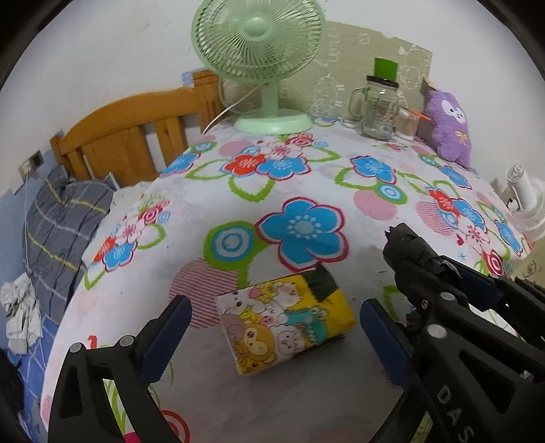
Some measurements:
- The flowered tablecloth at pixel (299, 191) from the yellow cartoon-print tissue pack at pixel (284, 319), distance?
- Taking depth into account, the flowered tablecloth at pixel (299, 191) and the yellow cartoon-print tissue pack at pixel (284, 319) are 16.2 centimeters apart.
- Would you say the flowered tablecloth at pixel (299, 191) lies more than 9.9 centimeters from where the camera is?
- Yes
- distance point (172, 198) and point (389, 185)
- Measured point to point, point (172, 198) and point (389, 185) are 28.3 centimeters apart.
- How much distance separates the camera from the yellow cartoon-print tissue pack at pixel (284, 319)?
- From the lens, the yellow cartoon-print tissue pack at pixel (284, 319) is about 10.9 centimeters away.
